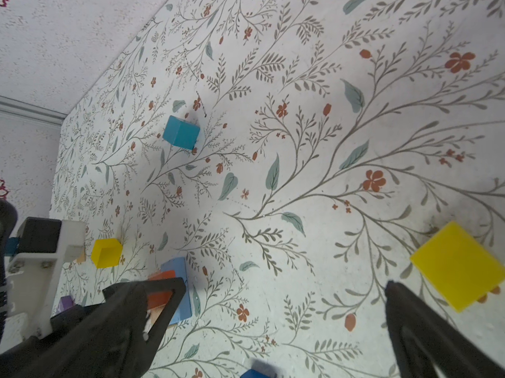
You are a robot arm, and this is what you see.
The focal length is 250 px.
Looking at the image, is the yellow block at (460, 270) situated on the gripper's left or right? right
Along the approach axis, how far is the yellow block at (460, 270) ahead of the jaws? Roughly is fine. around 2 centimeters
